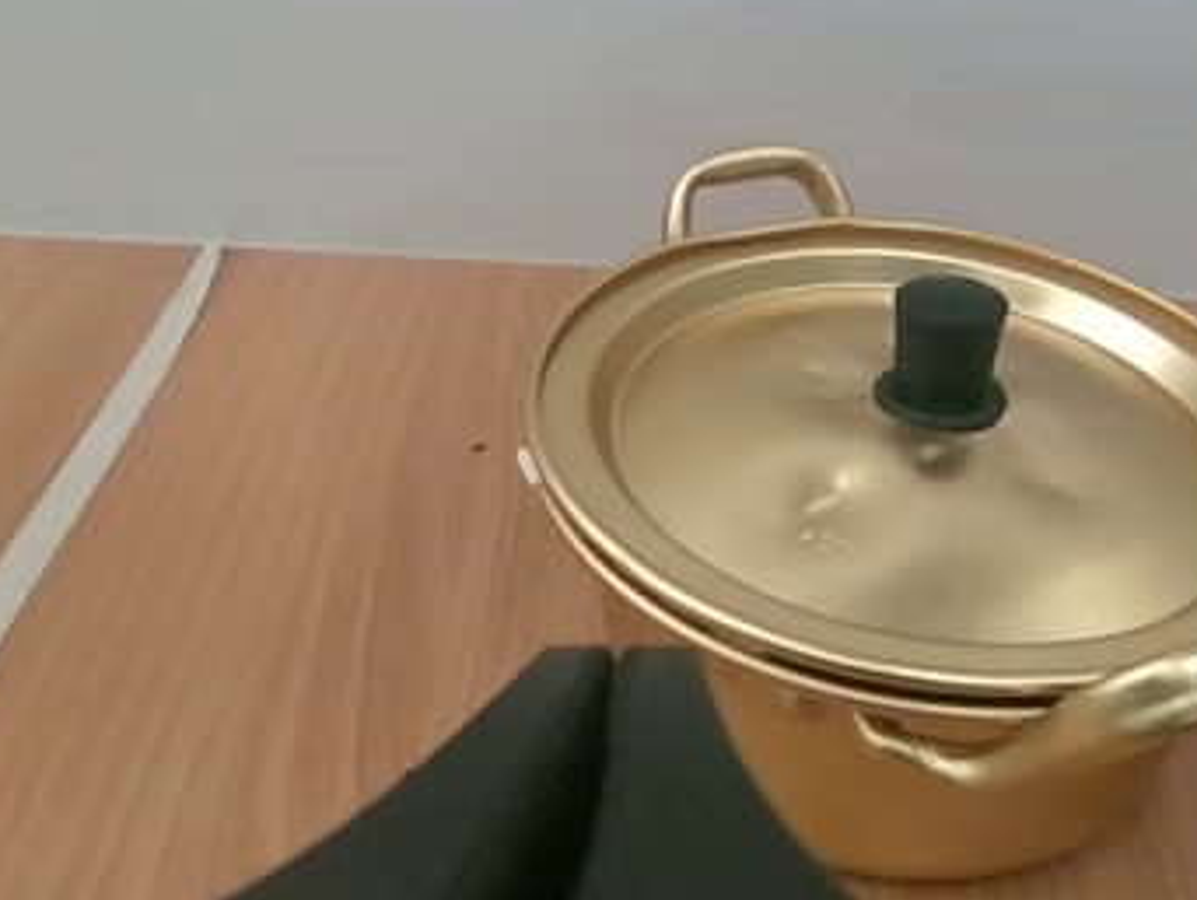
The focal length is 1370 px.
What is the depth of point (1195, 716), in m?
0.202
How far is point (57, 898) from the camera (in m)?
0.262
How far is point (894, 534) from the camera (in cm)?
25.9
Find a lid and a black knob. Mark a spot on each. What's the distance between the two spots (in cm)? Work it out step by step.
Lid: at (1009, 485), depth ~ 27.2 cm
Black knob: at (939, 386), depth ~ 28.1 cm
Offset across the image ~ 2.3 cm
Depth offset = 28.1 - 27.2 = 0.9 cm
Distance = sqrt(offset across the image**2 + depth offset**2) = sqrt(2.3**2 + 0.9**2) = 2.5 cm
